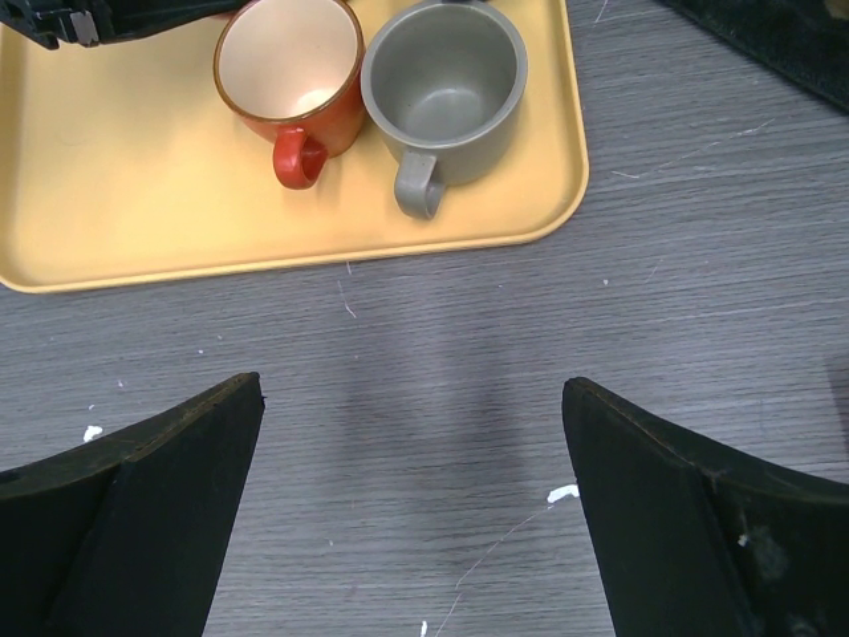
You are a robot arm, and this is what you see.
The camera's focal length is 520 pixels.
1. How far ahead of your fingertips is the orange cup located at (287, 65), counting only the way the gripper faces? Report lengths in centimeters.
Roughly 16.6 cm.
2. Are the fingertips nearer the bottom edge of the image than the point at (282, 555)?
No.
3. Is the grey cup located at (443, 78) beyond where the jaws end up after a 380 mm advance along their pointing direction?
No.
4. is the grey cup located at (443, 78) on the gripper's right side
Yes.
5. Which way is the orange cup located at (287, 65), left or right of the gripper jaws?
Left.
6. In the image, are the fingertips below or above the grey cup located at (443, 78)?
Below.
